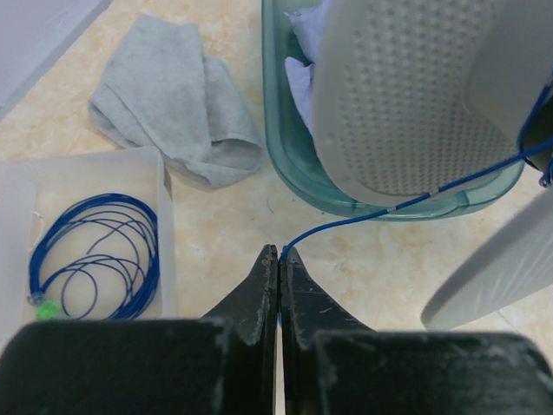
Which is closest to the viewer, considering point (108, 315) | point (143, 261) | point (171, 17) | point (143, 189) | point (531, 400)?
point (531, 400)

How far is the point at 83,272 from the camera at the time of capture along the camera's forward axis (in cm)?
36.8

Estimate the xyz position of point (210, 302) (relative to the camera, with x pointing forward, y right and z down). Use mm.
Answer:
(367, -64, 93)

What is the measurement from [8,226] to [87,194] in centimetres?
7.8

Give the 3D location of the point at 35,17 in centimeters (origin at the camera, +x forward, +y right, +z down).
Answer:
(48.1, -31.1, -24.4)

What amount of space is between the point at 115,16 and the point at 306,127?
329mm

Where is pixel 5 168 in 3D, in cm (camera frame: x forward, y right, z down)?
(37.8, -27.4, -3.9)

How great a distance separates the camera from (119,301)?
1.171 feet

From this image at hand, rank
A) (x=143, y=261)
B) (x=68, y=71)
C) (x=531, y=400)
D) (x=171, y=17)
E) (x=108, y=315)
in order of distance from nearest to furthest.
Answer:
1. (x=531, y=400)
2. (x=108, y=315)
3. (x=143, y=261)
4. (x=68, y=71)
5. (x=171, y=17)

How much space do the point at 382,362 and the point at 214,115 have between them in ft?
1.367

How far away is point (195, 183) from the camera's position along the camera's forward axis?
1.378ft

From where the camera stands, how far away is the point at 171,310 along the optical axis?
13.66 inches

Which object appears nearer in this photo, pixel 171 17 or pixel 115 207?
pixel 115 207

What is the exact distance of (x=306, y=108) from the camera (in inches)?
16.48

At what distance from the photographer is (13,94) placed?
0.467 meters

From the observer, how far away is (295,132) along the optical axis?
0.423 meters

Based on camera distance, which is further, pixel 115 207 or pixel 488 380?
pixel 115 207

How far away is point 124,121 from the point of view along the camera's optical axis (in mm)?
412

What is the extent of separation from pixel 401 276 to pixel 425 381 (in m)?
0.376

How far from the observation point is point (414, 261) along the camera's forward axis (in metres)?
0.390

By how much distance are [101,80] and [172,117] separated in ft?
0.393

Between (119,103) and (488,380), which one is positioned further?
(119,103)

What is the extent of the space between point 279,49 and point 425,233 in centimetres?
26.6
